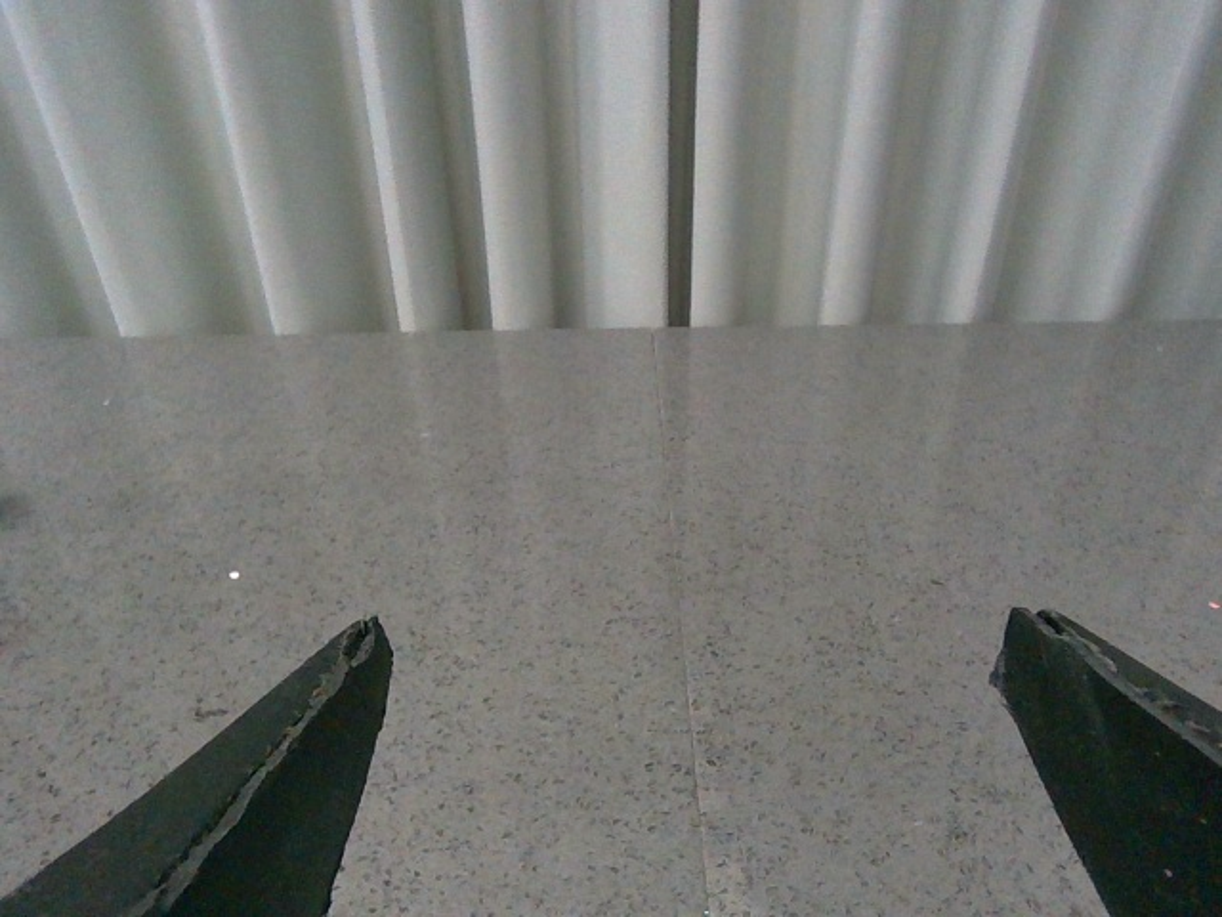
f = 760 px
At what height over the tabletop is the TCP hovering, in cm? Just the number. 15.9
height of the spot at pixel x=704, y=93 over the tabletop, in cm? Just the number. 18.7
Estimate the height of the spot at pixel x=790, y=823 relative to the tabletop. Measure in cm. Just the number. 0.0
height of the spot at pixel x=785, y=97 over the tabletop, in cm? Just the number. 18.1
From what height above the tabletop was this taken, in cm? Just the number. 22.9
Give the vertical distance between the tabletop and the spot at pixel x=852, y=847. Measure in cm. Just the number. 0.0
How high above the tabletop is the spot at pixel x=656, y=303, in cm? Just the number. 1.8
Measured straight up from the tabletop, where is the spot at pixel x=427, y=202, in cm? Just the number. 10.5
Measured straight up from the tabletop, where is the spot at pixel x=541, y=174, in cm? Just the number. 12.6
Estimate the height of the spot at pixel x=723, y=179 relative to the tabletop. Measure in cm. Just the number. 12.3
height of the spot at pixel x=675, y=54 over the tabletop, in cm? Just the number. 21.3
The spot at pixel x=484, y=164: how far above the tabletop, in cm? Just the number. 13.5
